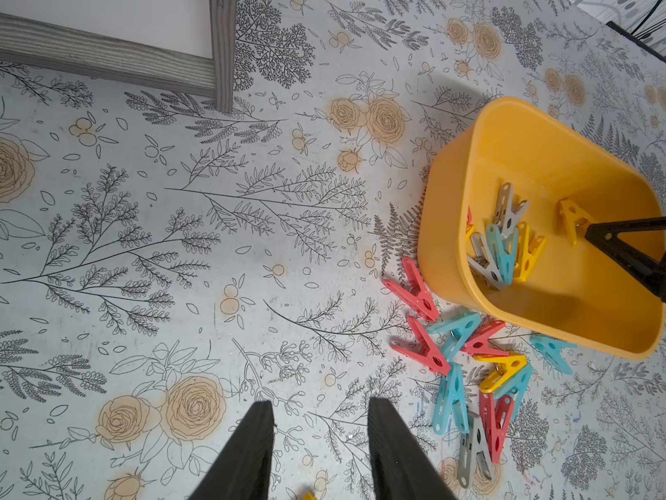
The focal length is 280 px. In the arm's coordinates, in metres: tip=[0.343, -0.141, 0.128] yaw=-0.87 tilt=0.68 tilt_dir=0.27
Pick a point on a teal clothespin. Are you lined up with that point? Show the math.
Teal clothespin: at (449, 405)
Where the gripper would land if it went straight down: (264, 346)
Offset right in the picture: about 0.153 m
Offset up in the picture: about -0.051 m
Picture right, in the arm's axes = (cos(yaw), sin(yaw)) = (cos(-0.87), sin(-0.87)) = (0.645, -0.764)
Picture up, in the arm's axes = (-sin(yaw), cos(yaw)) = (0.764, 0.645)
Move = offset right * picture right + offset up * picture up = 0.153 * (0.645, -0.764) + (-0.051) * (0.764, 0.645) = (0.060, -0.150) m
Target = tip + move = (0.343, -0.141) + (0.060, -0.150) = (0.403, -0.291) m
Distance to move = sqrt(0.060^2 + (-0.150)^2) = 0.162 m
Lined up (within 0.02 m)? 0.162 >= 0.02, so no
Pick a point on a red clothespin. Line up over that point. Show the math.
Red clothespin: at (416, 299)
Where the gripper would land if it went straight down: (264, 346)
Offset right in the picture: about 0.122 m
Offset up in the picture: about 0.030 m
Picture right, in the arm's axes = (cos(yaw), sin(yaw)) = (cos(-0.87), sin(-0.87)) = (0.645, -0.764)
Picture up, in the arm's axes = (-sin(yaw), cos(yaw)) = (0.764, 0.645)
Move = offset right * picture right + offset up * picture up = 0.122 * (0.645, -0.764) + 0.030 * (0.764, 0.645) = (0.102, -0.074) m
Target = tip + move = (0.343, -0.141) + (0.102, -0.074) = (0.445, -0.215) m
Distance to move = sqrt(0.102^2 + (-0.074)^2) = 0.126 m
Lined up to begin with (within 0.02 m)? 0.126 >= 0.02, so no
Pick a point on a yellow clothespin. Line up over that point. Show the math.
Yellow clothespin: at (530, 251)
Where the gripper would land if it went straight down: (264, 346)
Offset right in the picture: about 0.263 m
Offset up in the picture: about 0.074 m
Picture right, in the arm's axes = (cos(yaw), sin(yaw)) = (cos(-0.87), sin(-0.87)) = (0.645, -0.764)
Picture up, in the arm's axes = (-sin(yaw), cos(yaw)) = (0.764, 0.645)
Move = offset right * picture right + offset up * picture up = 0.263 * (0.645, -0.764) + 0.074 * (0.764, 0.645) = (0.226, -0.153) m
Target = tip + move = (0.343, -0.141) + (0.226, -0.153) = (0.569, -0.294) m
Distance to move = sqrt(0.226^2 + (-0.153)^2) = 0.273 m
Lined up to begin with (within 0.02 m)? 0.273 >= 0.02, so no
